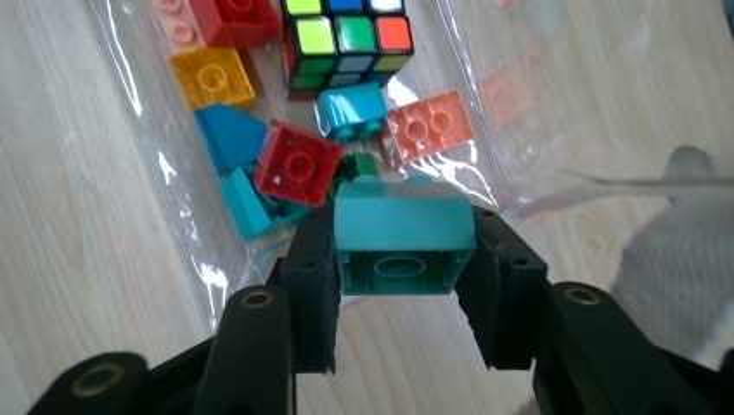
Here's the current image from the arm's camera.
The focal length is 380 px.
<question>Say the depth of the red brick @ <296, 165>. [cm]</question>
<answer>17.3 cm</answer>
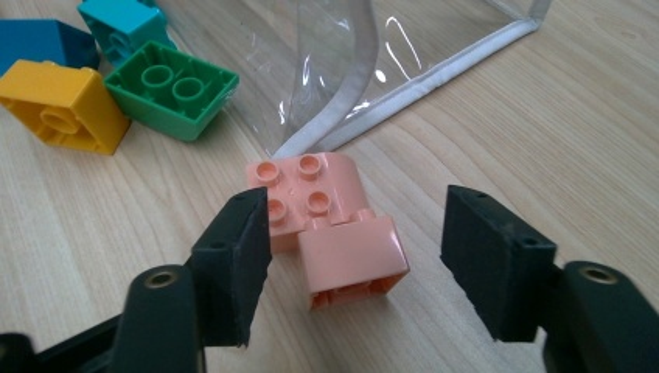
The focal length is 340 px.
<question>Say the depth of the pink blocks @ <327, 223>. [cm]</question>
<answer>12.1 cm</answer>
